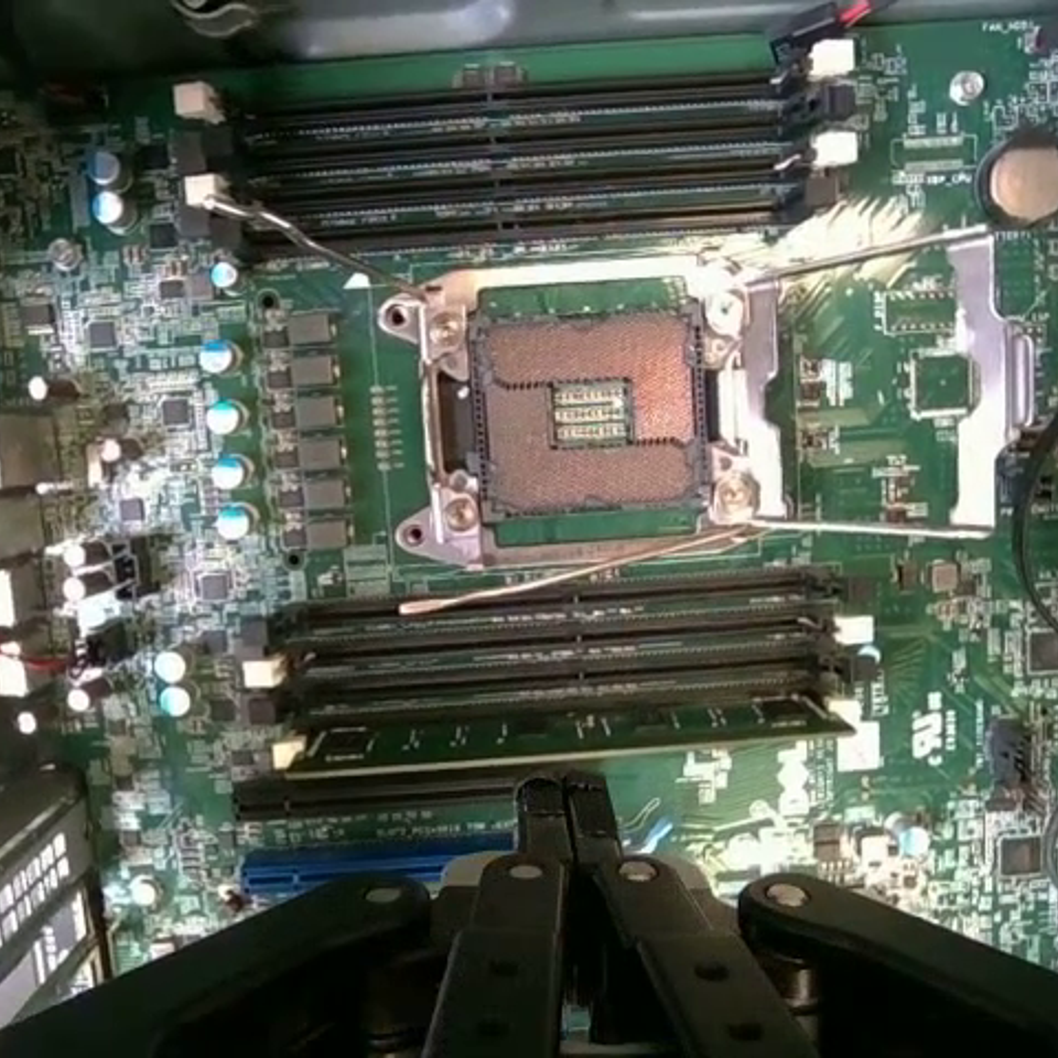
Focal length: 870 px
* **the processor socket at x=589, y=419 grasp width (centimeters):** 5.7
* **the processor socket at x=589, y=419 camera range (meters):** 0.222
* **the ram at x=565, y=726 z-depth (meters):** 0.219
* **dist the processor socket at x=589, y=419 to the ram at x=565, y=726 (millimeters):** 78
